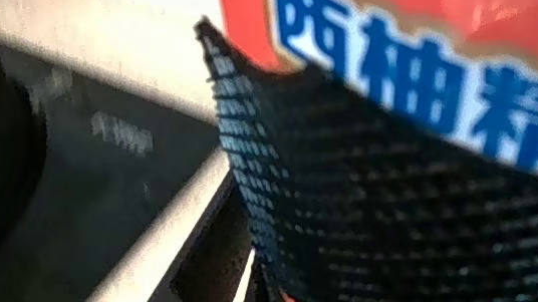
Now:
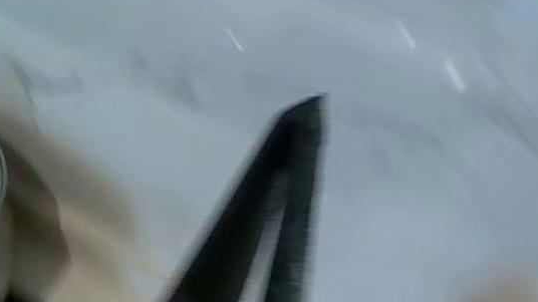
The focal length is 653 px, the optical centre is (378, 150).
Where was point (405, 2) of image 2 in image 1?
out of view
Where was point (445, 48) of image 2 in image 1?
out of view
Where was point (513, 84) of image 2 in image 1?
out of view
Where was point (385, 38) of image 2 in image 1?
out of view
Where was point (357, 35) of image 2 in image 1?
out of view
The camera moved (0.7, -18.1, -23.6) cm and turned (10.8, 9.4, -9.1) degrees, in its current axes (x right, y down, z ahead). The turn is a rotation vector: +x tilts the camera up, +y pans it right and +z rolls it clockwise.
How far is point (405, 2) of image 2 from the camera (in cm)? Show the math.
In image 1: out of view, so can't triangulate
Depth: about 26.2 cm
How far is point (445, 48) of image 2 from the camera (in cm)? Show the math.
In image 1: out of view, so can't triangulate
Depth: about 26.0 cm
